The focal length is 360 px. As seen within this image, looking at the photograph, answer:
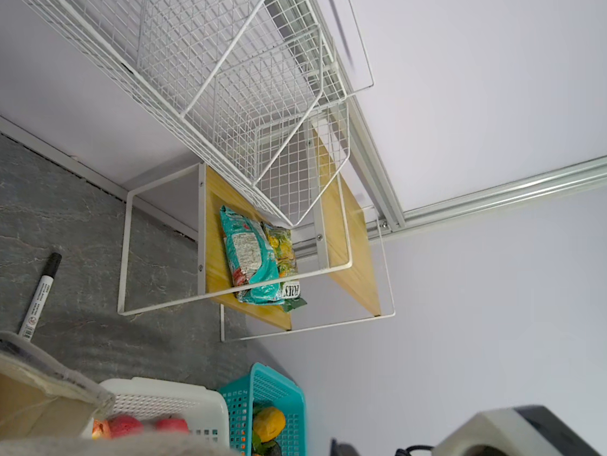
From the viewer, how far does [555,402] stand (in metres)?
0.700

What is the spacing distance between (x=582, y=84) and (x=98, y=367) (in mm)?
761

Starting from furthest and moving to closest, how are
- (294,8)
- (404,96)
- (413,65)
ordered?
(404,96)
(413,65)
(294,8)

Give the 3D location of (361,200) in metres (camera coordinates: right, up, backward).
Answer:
(0.112, 0.049, -0.785)

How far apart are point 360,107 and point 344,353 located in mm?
521

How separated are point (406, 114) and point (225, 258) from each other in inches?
13.06

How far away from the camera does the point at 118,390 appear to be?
14.47 inches

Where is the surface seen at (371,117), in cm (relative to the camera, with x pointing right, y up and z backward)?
(9.4, 14.8, -57.4)

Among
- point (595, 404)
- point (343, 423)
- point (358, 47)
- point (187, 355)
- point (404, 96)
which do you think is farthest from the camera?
point (343, 423)

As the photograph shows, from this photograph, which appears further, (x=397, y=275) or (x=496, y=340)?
(x=397, y=275)

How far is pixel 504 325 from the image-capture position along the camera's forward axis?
76.5cm

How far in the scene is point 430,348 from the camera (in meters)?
0.792

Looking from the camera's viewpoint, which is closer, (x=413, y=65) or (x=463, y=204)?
(x=413, y=65)

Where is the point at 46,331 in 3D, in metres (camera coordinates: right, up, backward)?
(-0.321, -0.120, -0.401)

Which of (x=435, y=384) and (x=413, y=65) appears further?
(x=435, y=384)

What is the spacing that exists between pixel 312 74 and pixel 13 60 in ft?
1.120

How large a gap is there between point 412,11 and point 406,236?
0.513 m

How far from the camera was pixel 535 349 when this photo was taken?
735 mm

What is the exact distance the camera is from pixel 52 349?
0.402m

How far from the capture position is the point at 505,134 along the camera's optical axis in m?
0.659

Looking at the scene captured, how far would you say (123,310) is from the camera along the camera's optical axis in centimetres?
51.9

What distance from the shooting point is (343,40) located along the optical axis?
454mm

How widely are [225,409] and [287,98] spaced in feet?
1.428
